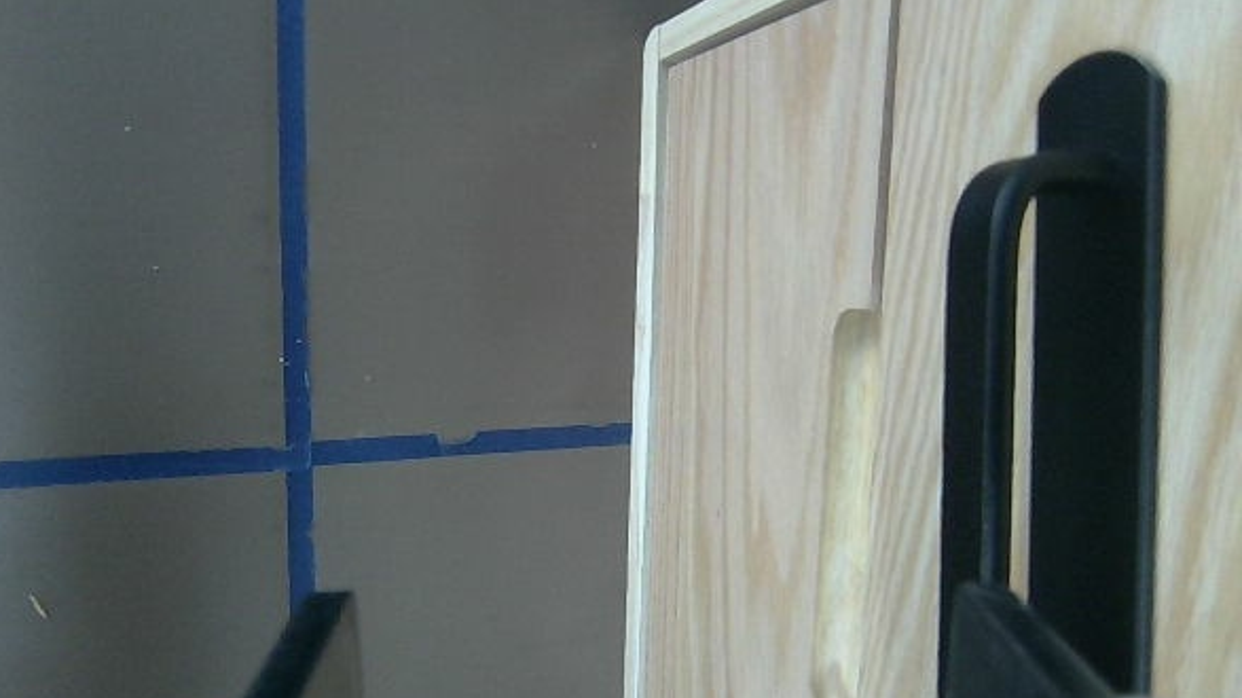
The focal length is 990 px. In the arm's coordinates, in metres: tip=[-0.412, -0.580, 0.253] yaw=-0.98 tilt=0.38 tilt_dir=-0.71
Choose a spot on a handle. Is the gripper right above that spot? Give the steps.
Handle: at (1094, 172)
Spot straight below the gripper: (401, 417)
Gap right in the picture ≈ 0.095 m
Gap up in the picture ≈ 0.074 m
Picture right, in the arm's axes = (cos(yaw), sin(yaw)) = (cos(-0.98), sin(-0.98)) = (0.557, -0.830)
Picture up, in the arm's axes = (-sin(yaw), cos(yaw)) = (0.830, 0.557)
Move = gap right × picture right + gap up × picture up = 0.095 × (0.557, -0.830) + 0.074 × (0.830, 0.557) = (0.114, -0.038) m
Goal = tip + move = (-0.412, -0.580) + (0.114, -0.038) = (-0.298, -0.618) m
Distance to move = √(0.114² + (-0.038)²) = 0.120 m
Lined up (within 0.02 m)? 0.120 ≥ 0.02, so no
